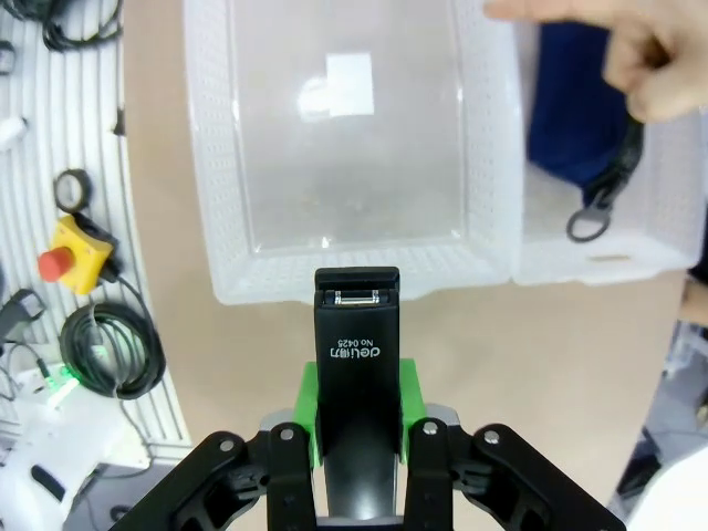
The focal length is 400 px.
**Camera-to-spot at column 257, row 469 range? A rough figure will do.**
The spot at column 257, row 469 sits 0.10 metres from the camera.

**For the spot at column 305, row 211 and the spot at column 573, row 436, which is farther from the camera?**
Between the spot at column 305, row 211 and the spot at column 573, row 436, the more distant from the lens is the spot at column 573, row 436.

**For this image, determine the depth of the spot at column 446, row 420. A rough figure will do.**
Along the camera's viewing axis, the spot at column 446, row 420 is 0.11 metres out.

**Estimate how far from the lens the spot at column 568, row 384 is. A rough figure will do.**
Measured from the camera, the spot at column 568, row 384 is 0.40 metres away.

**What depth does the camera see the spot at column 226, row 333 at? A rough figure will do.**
Measured from the camera, the spot at column 226, row 333 is 0.36 metres away.

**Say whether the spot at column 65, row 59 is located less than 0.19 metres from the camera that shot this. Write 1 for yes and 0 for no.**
0

